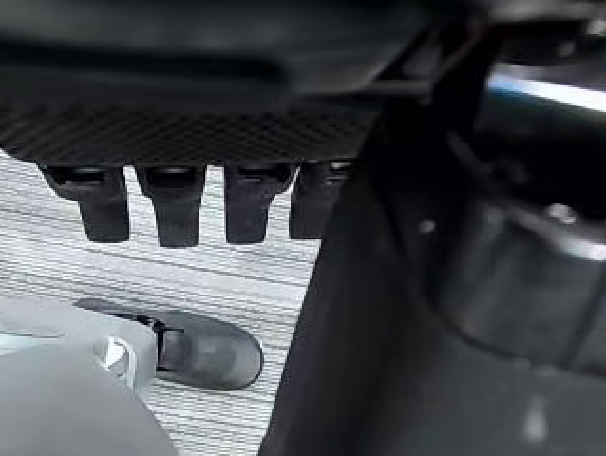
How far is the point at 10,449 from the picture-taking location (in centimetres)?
8.1

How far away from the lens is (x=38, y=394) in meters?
0.112

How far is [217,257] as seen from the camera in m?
0.550

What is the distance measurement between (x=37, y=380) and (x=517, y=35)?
0.119 m

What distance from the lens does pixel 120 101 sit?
6.5 cm

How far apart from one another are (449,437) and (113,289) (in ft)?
1.711

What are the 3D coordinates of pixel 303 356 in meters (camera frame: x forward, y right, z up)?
(0.061, 0.000, -0.014)

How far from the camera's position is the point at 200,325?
52.0 centimetres

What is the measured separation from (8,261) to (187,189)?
17.79 inches

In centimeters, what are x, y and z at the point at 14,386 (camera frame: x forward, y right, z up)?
(11.3, -6.2, -3.3)

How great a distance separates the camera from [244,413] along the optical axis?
540 mm

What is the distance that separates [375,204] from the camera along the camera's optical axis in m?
0.055

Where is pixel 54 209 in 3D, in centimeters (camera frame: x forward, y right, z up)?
(52.8, -23.6, 1.9)

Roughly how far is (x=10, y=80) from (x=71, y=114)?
11 millimetres

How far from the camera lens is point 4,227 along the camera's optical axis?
20.43 inches

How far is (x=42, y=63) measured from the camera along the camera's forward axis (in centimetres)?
5.6
